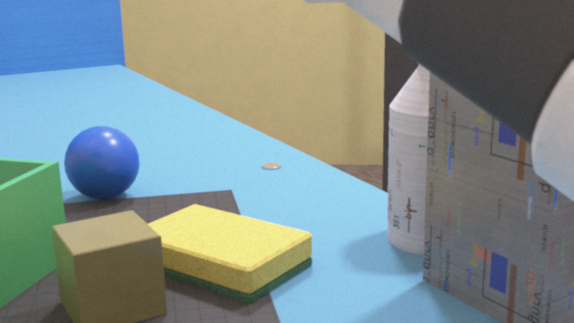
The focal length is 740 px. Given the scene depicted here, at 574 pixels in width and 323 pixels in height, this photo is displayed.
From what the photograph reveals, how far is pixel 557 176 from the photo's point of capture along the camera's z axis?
0.220 m

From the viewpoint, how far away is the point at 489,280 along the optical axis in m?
0.444

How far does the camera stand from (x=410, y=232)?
1.773ft

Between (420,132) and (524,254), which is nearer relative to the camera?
(524,254)

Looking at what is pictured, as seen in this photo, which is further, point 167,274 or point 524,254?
point 167,274

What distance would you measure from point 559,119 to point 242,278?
29.3 centimetres

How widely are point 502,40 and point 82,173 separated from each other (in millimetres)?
484

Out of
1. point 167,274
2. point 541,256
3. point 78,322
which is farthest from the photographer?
point 167,274

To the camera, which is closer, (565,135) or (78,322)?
(565,135)

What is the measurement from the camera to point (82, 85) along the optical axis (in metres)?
1.235

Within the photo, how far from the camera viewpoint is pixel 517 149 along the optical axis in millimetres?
408

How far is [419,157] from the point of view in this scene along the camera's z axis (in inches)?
20.50

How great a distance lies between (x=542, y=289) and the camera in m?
0.410

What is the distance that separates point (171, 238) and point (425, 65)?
301mm

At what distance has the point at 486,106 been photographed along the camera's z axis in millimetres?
241

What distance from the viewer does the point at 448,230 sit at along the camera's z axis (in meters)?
0.468

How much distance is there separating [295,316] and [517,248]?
0.457ft

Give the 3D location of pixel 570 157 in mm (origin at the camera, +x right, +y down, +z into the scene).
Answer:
(81, -1, 210)

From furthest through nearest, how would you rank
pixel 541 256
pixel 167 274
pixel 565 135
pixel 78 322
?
pixel 167 274, pixel 78 322, pixel 541 256, pixel 565 135

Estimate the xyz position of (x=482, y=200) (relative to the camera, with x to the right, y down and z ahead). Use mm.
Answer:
(116, 23, 438)

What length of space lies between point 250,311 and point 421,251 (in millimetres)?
147

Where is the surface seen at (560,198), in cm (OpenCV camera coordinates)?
(14.9, 2.0, 40.0)

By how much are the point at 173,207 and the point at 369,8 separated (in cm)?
41.5
